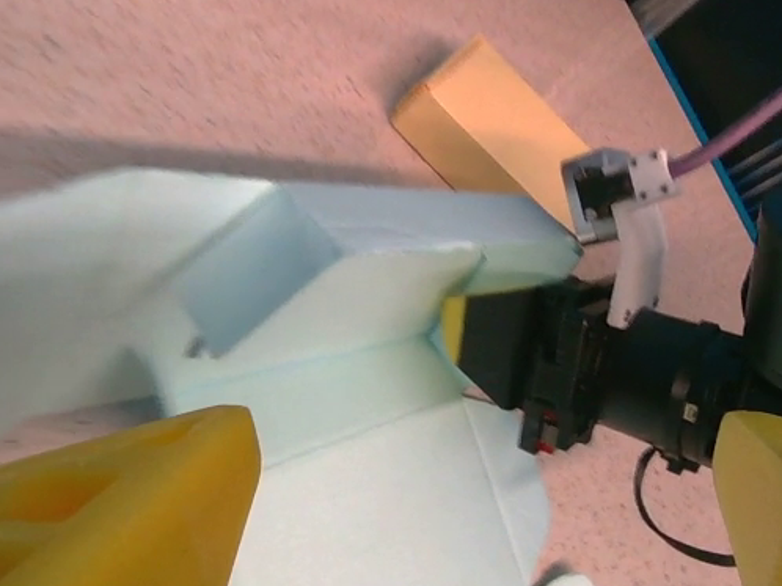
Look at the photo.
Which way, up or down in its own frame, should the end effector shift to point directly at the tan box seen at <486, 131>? down
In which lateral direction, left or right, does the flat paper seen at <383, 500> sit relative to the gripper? left
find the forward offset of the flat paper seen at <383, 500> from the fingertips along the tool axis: 11.9 centimetres
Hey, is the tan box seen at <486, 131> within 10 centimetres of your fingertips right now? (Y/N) N
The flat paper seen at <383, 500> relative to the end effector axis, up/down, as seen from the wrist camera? 16.7 centimetres down
